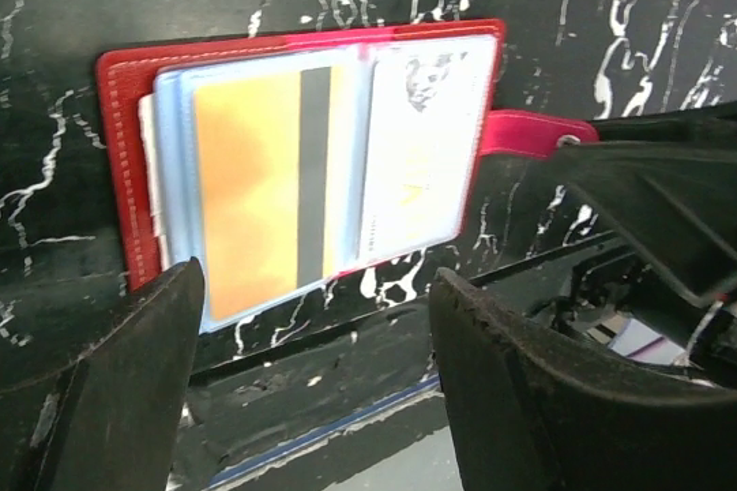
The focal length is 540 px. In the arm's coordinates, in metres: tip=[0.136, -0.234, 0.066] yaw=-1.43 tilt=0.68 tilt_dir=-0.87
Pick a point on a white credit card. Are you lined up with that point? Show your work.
White credit card: pixel (431, 83)
Spot straight below the gripper: (246, 215)
Gap right in the image ≈ 0.080 m
Gap up in the image ≈ 0.030 m
Image right, in the arm's axes = (cos(yaw), sin(yaw)) = (cos(-1.43), sin(-1.43)) = (0.140, -0.990)
Image up, in the arm's axes = (-sin(yaw), cos(yaw)) = (0.990, 0.140)
Move = gap right × image right + gap up × image up = 0.080 × (0.140, -0.990) + 0.030 × (0.990, 0.140) = (0.041, -0.075) m
Goal = tip + move = (0.136, -0.234) + (0.041, -0.075) = (0.177, -0.309) m
Length of the move = √(0.041² + (-0.075)²) = 0.085 m
Lined up (within 0.02 m)? 0.085 ≥ 0.02, so no
